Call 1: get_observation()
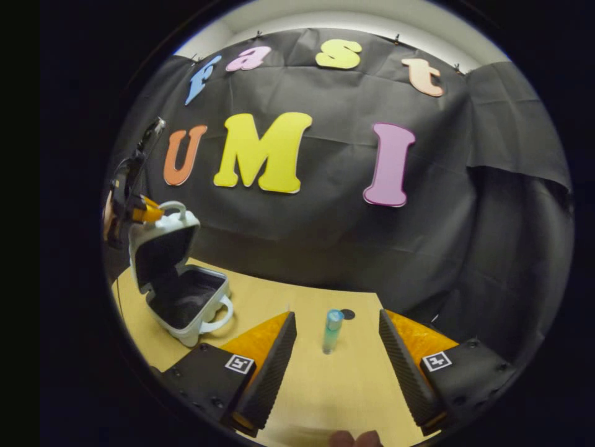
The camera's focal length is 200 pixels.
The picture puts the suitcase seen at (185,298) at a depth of 492mm.
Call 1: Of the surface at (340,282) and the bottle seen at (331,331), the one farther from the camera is the surface at (340,282).
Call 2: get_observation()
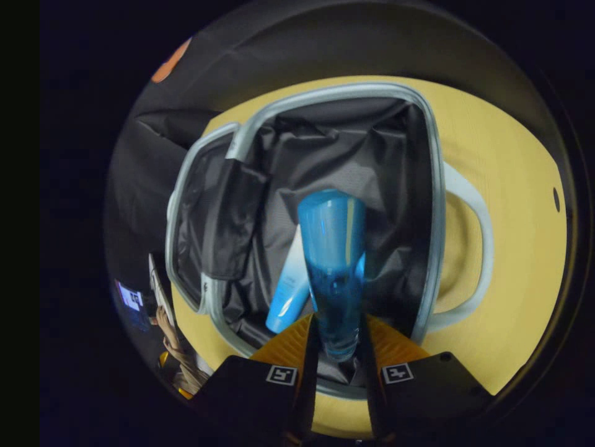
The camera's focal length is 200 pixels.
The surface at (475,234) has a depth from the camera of 149mm.
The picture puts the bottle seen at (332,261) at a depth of 93mm.
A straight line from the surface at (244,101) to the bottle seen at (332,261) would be 445mm long.
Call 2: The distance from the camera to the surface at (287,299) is 180mm.
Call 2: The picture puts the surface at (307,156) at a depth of 229mm.
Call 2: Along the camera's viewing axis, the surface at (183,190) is 368mm out.
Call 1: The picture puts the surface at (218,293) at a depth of 495mm.
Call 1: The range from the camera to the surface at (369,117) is 574mm.
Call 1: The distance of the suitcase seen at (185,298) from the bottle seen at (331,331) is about 441mm.
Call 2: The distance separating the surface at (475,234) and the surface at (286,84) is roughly 452mm.
